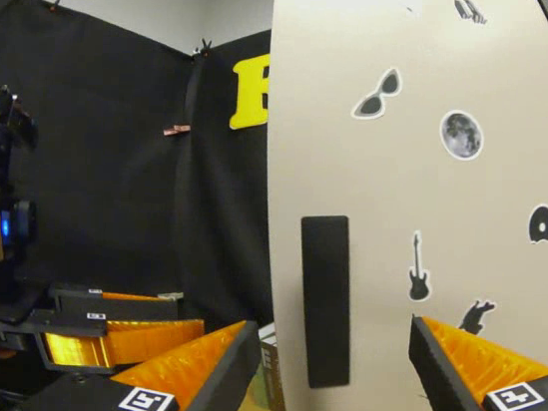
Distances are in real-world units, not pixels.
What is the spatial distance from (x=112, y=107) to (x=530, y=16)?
1130 millimetres

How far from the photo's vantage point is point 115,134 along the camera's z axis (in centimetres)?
95.7

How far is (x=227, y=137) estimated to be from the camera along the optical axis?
1028 millimetres

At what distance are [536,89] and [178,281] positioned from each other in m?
1.128

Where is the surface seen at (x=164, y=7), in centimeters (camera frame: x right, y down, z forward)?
(-68.9, -122.2, 142.9)

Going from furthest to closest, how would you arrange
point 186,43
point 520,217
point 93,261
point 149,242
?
point 186,43 → point 149,242 → point 93,261 → point 520,217

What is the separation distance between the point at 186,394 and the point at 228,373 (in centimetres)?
2.2

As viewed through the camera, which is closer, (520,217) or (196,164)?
(520,217)

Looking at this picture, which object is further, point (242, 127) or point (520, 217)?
point (242, 127)

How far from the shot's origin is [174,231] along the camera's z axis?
108.3 centimetres

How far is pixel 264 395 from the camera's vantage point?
1.982 feet

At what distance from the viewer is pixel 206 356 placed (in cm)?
12.0

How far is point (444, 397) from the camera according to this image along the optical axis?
0.082 metres

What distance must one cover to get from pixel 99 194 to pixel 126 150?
0.617 feet

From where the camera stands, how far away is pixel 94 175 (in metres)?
0.907

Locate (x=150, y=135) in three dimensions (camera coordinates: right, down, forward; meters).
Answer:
(-0.441, -0.261, 1.044)

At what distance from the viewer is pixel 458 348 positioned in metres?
0.104

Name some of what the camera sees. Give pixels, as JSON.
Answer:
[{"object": "door", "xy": [485, 232]}]
